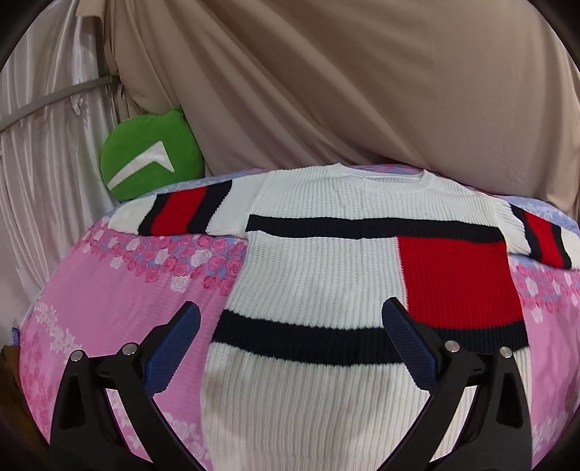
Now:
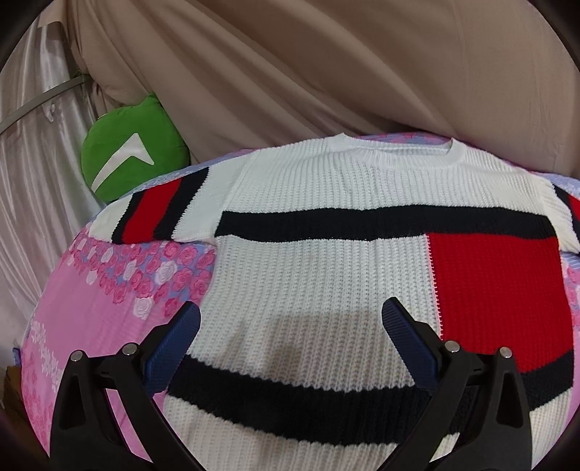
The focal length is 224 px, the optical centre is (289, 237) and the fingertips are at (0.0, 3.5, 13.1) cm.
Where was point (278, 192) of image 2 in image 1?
[291, 204]
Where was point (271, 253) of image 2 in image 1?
[289, 244]
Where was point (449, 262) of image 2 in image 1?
[413, 255]
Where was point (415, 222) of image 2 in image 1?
[389, 229]
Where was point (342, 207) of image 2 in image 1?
[337, 217]
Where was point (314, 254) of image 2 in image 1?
[319, 246]
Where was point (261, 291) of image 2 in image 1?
[283, 268]
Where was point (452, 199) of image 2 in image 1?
[418, 214]
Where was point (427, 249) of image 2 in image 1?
[396, 247]
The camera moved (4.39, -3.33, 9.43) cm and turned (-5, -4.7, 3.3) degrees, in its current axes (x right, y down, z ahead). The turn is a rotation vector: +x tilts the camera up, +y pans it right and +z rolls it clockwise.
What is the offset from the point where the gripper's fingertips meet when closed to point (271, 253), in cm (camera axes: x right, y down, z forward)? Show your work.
Same point in image 1: (289, 244)
Lens distortion: small
With the camera's turn undone = (289, 244) rotated by (5, 4.7, -3.3) degrees = (307, 224)
Parallax in x = 307 - 271 = 36 px
Pixels from centre = 307 - 289 = 18 px
Depth = (focal length × move right - pixels from centre × move ahead) / parallax = (224 × 4.39 - 18 × 9.43) / 36 = (983.36 - 169.74) / 36 = 813.62 / 36 = 22.6 cm
Right of the camera = (x - centre x) × depth / focal length = (271 - 289) × 22.6 / 224 = -1.8 cm
Down from the camera = (y - centre y) × depth / focal length = (253 - 237) × 22.6 / 224 = 1.6 cm
Offset = (right, down, depth) - fingertips = (-1.8, 1.6, 22.6) - (0.0, 3.5, 13.1) = (-1.8, -1.9, 9.5) cm
If I closed now, would that point be between the fingertips? no
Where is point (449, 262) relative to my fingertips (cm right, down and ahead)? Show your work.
Same point in image 1: (413, 255)
Lens distortion: too large to triangulate
Depth by eye ≈ 17.0 cm
Right of the camera ≈ 15.1 cm
Down from the camera ≈ 2.4 cm
Offset = (right, down, depth) - fingertips = (15.1, 2.4, 17.0) - (0.0, 3.5, 13.1) = (15.1, -1.1, 3.9) cm
If I closed now, would that point be between the fingertips? no
